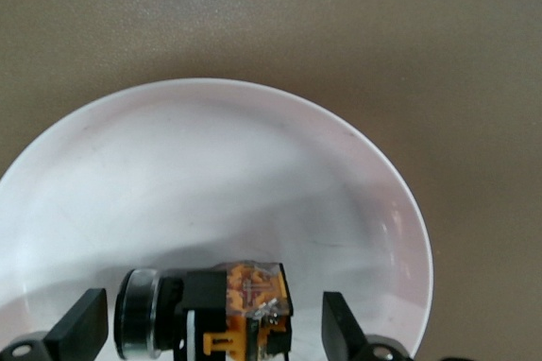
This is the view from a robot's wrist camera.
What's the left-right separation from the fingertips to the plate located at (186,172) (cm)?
left 1.2
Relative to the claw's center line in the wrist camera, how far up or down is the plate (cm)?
up 5.9
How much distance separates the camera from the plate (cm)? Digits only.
14.9
